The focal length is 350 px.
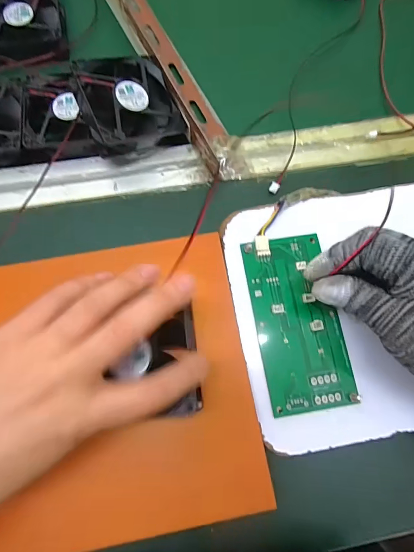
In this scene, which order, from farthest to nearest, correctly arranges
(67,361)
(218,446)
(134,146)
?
(134,146) → (218,446) → (67,361)

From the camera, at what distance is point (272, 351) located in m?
0.266

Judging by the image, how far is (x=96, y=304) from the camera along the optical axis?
0.184 m

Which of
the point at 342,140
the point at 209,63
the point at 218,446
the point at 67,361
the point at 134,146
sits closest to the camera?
the point at 67,361

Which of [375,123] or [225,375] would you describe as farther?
[375,123]

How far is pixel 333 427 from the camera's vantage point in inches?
9.95

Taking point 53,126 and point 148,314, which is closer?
point 148,314

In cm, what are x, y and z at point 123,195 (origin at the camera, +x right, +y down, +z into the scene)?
(-7.7, -7.4, 32.0)

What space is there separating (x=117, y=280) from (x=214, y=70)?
47.6 centimetres

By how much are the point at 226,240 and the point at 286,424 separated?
0.484 feet

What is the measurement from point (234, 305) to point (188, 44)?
46.1cm

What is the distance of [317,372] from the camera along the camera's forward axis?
0.261 m

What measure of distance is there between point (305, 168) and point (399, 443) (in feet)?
0.859

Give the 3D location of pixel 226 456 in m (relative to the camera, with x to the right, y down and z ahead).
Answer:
(0.014, 0.125, 0.243)

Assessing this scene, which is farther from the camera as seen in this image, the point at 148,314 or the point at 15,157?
the point at 15,157

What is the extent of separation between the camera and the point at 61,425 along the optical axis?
6.68 inches

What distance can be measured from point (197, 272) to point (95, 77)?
0.188 m

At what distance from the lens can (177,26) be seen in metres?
0.526

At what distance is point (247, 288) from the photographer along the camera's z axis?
280mm

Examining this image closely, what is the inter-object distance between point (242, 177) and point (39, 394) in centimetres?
24.6

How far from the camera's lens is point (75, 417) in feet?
0.566

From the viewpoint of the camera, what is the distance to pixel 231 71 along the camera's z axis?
0.542m

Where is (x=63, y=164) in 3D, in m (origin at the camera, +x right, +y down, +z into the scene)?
(-0.129, -0.100, 0.315)
